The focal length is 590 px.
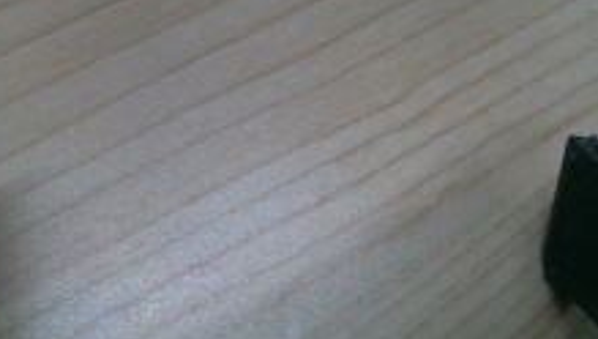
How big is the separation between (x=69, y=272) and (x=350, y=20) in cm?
7.2

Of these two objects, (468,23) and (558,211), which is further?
(468,23)

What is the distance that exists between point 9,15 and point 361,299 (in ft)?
0.280

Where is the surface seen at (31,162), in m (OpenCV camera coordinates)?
(-0.048, -0.001, 0.099)

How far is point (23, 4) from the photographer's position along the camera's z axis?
11.0 cm

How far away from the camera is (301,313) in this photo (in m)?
0.099

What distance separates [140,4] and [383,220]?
63mm

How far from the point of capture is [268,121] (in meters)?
0.110

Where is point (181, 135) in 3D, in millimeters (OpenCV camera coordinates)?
(-21, -6, 106)

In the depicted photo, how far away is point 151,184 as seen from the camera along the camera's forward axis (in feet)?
0.334

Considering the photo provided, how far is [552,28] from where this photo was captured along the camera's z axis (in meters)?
0.127

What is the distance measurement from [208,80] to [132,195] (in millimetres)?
27

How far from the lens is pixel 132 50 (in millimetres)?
111

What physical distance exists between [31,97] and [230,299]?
5.2cm

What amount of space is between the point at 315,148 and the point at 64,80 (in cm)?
4.9

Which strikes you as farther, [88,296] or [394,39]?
[394,39]

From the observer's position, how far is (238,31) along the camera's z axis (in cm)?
11.6

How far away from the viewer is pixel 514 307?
10.5 centimetres

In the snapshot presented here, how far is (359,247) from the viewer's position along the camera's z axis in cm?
10.4

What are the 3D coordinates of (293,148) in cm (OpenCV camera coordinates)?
(-0.1, -0.4, 10.9)

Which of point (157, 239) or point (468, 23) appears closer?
point (157, 239)
